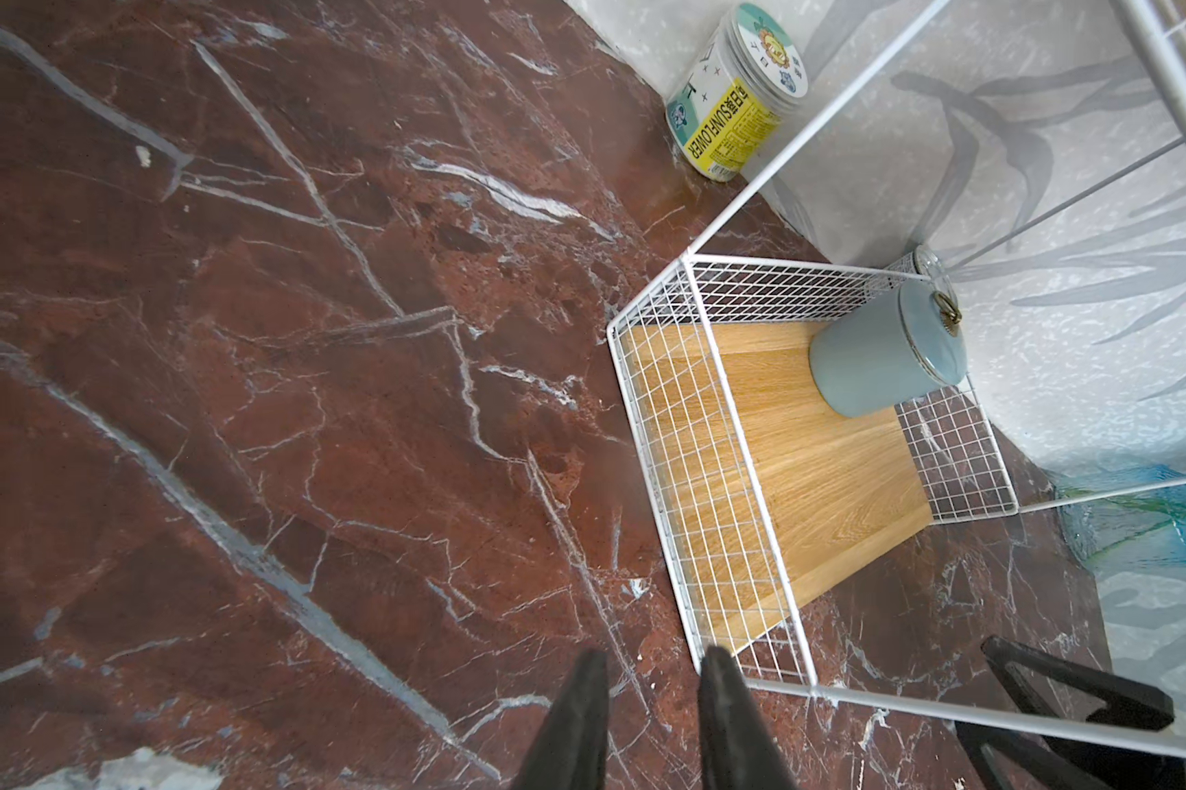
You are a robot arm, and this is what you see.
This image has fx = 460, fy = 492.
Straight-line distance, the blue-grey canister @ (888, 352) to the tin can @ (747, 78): 21.1 centimetres.
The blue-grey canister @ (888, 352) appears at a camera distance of 33.5 centimetres.
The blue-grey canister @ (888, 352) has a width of 7.6 centimetres.
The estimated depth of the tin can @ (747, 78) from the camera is 33.1 centimetres.
